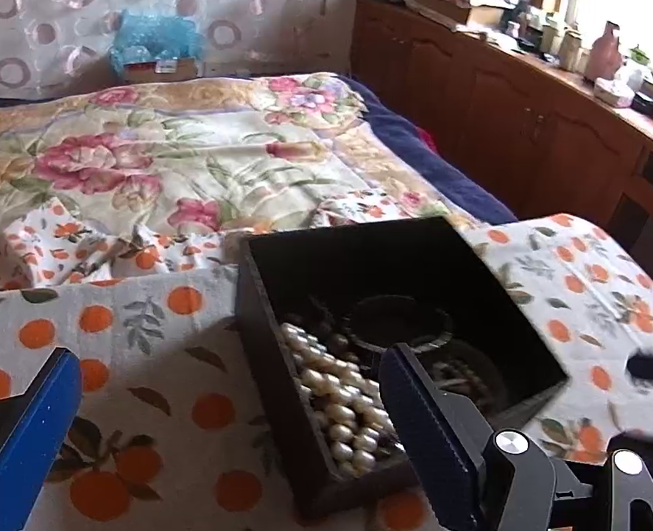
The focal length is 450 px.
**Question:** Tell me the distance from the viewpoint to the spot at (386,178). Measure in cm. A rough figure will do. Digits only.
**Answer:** 100

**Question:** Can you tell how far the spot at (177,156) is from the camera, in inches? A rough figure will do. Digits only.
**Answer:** 36

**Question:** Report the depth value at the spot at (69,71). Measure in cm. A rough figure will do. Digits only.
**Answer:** 154

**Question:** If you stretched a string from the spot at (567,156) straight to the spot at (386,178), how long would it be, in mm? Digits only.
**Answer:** 719

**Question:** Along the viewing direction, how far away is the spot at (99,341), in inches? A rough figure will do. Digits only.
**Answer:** 9

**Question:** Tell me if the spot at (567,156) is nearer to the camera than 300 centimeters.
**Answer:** yes

